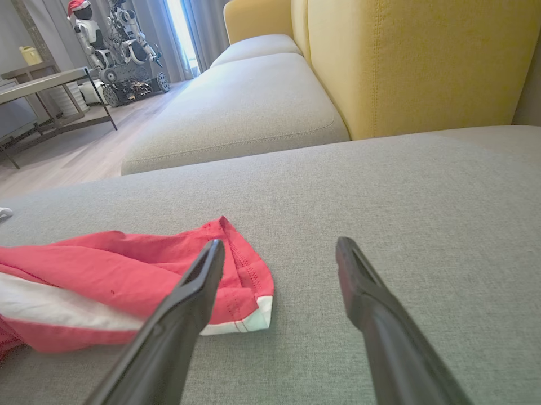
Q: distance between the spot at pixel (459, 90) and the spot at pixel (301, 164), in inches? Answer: Somewhere around 14.4 in.
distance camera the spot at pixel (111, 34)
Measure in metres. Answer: 3.094 m from the camera.
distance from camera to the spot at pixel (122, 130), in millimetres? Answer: That's 2233 mm.
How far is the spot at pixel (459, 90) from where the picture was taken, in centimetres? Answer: The spot at pixel (459, 90) sits about 51.3 cm away.
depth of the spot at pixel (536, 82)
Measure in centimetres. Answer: The spot at pixel (536, 82) sits about 49.2 cm away.
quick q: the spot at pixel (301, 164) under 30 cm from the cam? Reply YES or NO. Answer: NO
